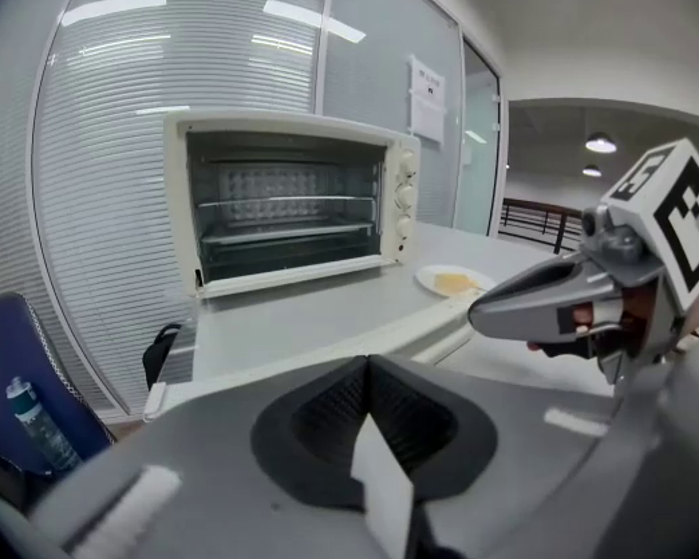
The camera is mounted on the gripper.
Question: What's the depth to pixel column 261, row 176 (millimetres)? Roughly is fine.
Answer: 424mm.

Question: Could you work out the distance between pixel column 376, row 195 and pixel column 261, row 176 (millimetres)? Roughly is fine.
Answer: 285mm.

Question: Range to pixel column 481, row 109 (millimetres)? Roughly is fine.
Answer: 1198mm.

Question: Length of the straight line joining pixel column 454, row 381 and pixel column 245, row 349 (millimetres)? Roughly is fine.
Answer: 209mm.

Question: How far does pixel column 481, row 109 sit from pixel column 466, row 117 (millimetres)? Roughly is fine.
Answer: 379mm.

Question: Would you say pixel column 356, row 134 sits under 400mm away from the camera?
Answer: Yes.

